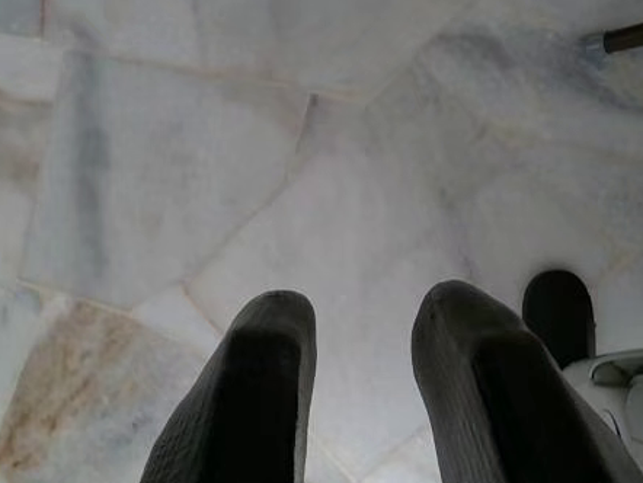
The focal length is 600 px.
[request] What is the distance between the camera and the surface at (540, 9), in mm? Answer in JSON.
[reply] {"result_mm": 671}
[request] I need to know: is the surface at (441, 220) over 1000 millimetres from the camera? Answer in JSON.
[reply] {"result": false}
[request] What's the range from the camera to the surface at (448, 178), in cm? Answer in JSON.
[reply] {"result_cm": 68.5}
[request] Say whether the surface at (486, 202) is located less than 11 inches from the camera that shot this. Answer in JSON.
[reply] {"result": false}
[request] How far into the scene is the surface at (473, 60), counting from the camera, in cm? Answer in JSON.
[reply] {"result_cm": 68.5}
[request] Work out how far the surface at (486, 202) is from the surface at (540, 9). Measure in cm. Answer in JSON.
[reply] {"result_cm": 22.3}
